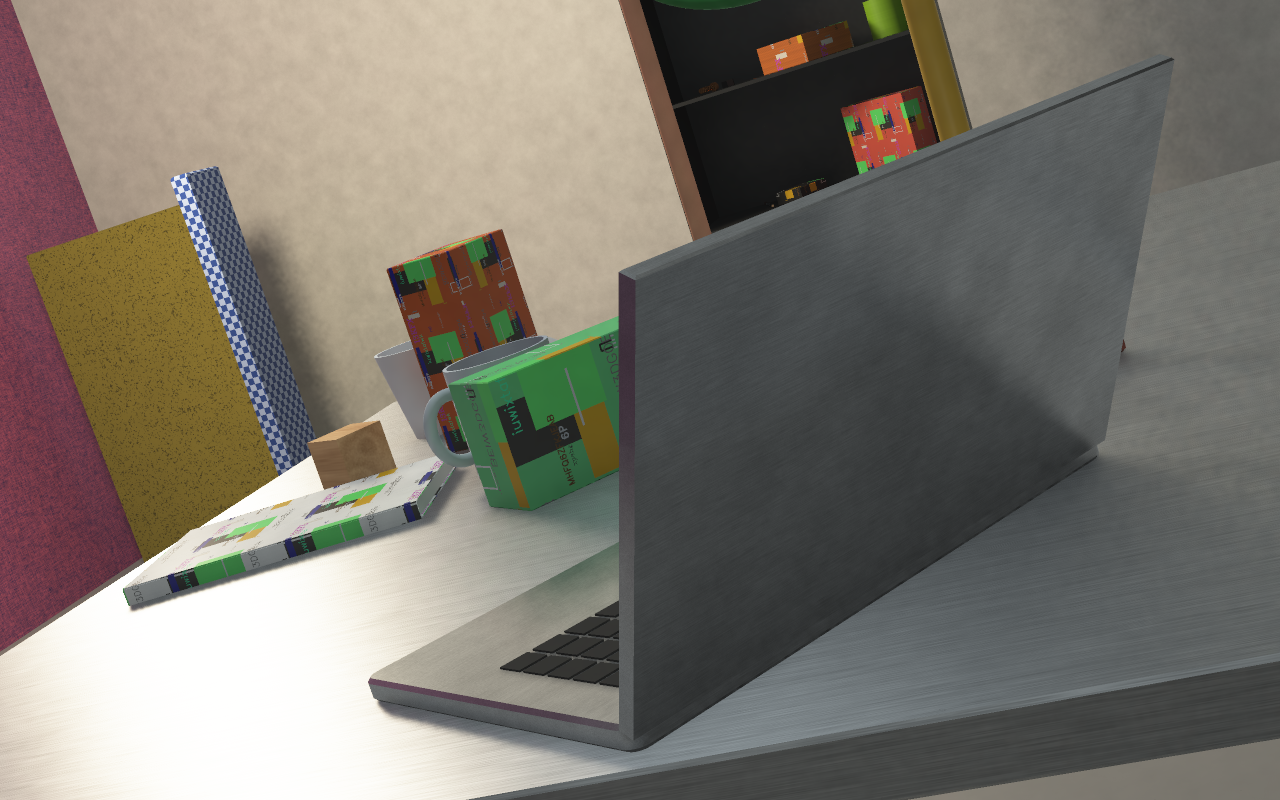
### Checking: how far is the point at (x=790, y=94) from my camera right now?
Close to 3.521 m.

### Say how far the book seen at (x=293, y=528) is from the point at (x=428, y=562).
0.216 m

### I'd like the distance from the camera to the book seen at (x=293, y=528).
That's 1.192 m.

